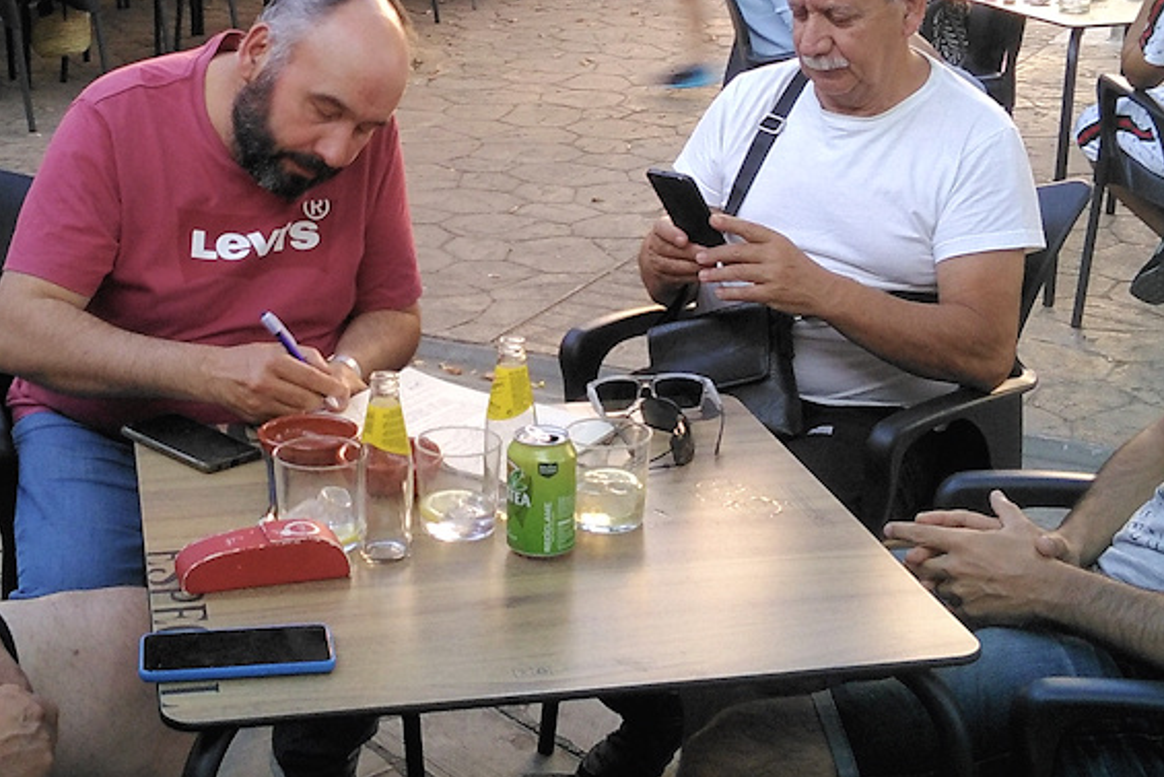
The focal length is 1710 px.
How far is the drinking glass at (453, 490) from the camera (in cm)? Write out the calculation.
Opposite edges: (450, 426), (457, 541)
Real span ≈ 14.2 cm
Span in the image = √((457 - 450)² + (541 - 426)²) = 115 px
Distance from the camera = focal length × real span / span in the image = 1710 × 14.2 / 115 = 211.1 cm
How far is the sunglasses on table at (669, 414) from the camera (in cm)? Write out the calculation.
Opposite edges: (589, 401), (722, 401)
Real span ≈ 17.7 cm
Span in the image = 722 - 589 = 133 px
Distance from the camera = focal length × real span / span in the image = 1710 × 17.7 / 133 = 227.6 cm
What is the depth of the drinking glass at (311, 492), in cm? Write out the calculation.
Opposite edges: (347, 437), (347, 552)
Real span ≈ 13.2 cm
Span in the image = 552 - 437 = 115 px
Distance from the camera = focal length × real span / span in the image = 1710 × 13.2 / 115 = 196.3 cm
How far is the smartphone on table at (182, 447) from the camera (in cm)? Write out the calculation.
Opposite edges: (124, 425), (256, 460)
Real span ≈ 17.9 cm
Span in the image = √((256 - 124)² + (460 - 425)²) = 137 px
Distance from the camera = focal length × real span / span in the image = 1710 × 17.9 / 137 = 223.4 cm
